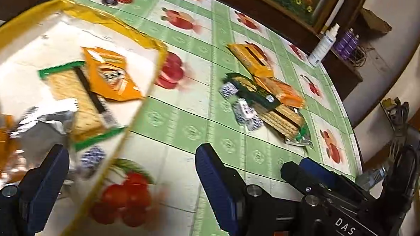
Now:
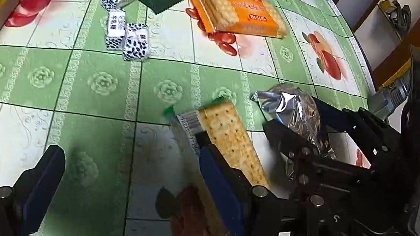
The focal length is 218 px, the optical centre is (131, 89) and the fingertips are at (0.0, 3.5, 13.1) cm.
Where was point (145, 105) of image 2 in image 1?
[248, 162]
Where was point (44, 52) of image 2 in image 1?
[190, 115]
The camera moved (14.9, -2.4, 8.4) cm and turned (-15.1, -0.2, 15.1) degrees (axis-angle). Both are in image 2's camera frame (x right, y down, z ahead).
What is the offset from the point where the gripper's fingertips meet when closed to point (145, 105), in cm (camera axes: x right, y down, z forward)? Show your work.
Match in image 1: (248, 162)
Lens distortion: too large to triangulate
Depth by eye: about 16.0 cm
Right of the camera = (x - centre x) * depth / focal length = (145 - 131) * 16.0 / 218 = 1.0 cm
Down from the camera = (y - centre y) * depth / focal length = (105 - 89) * 16.0 / 218 = 1.2 cm
Offset = (right, down, depth) - fingertips = (1.0, 1.2, 16.0) - (0.0, 3.5, 13.1) = (1.0, -2.3, 2.9) cm
Would the fingertips close on that exact spot? no
